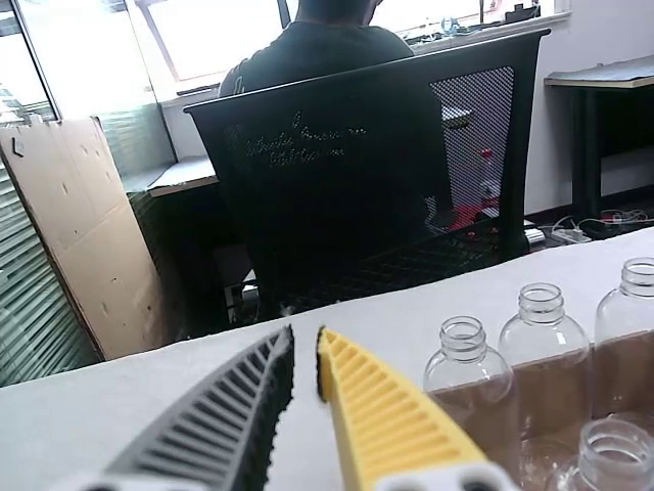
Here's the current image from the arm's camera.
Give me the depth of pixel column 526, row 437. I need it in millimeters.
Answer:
Approximately 251 millimeters.
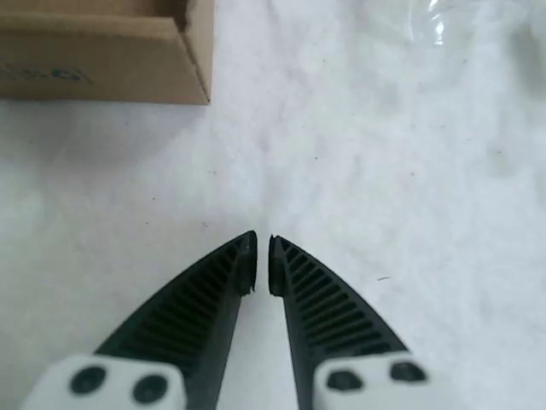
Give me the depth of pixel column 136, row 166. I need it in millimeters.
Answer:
Approximately 149 millimeters.
